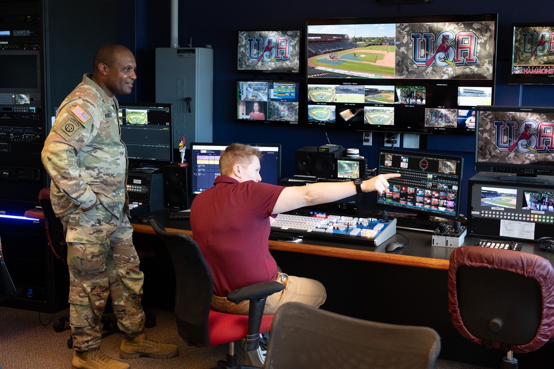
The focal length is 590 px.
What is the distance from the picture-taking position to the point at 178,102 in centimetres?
525

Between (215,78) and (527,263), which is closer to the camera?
(527,263)

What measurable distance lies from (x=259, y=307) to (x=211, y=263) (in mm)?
298

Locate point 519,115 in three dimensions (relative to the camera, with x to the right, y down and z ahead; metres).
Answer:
(1.23, -0.35, 3.00)

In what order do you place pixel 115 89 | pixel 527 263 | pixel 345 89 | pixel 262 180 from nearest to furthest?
1. pixel 527 263
2. pixel 115 89
3. pixel 262 180
4. pixel 345 89

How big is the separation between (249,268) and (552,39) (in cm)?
309

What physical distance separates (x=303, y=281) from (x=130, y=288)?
39.0 inches

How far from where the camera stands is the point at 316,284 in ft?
9.14

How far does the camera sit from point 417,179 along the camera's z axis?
129 inches

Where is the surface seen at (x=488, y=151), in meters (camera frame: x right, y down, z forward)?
(1.11, -0.17, 3.10)

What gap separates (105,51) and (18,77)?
133 centimetres

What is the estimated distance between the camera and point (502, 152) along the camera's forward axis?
121 inches

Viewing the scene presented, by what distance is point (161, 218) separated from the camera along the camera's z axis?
3.59 m

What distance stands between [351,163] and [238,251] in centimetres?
131

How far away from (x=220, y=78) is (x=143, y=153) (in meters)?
1.65

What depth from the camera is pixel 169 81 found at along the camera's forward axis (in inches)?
207

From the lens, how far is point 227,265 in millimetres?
2531

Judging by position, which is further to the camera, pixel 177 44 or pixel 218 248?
pixel 177 44

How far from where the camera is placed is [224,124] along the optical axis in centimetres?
552

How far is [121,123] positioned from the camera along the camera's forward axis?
13.5 feet

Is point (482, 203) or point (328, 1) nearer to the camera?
point (482, 203)

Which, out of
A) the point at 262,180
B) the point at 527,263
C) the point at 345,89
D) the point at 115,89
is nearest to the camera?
the point at 527,263

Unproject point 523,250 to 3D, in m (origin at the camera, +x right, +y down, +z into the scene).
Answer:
(1.20, 0.32, 2.87)
